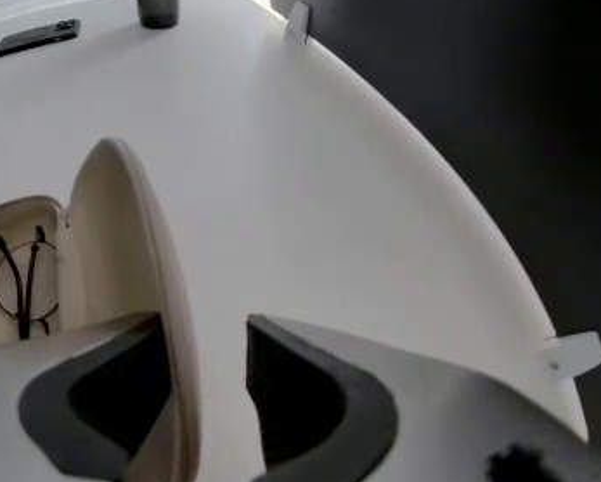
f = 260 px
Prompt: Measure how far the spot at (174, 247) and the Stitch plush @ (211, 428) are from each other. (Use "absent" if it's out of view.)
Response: absent

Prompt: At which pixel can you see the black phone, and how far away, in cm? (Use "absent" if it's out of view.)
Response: (35, 39), 18.5 centimeters

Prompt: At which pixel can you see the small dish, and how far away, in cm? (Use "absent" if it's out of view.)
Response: absent

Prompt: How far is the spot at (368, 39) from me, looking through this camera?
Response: 26.9 centimeters

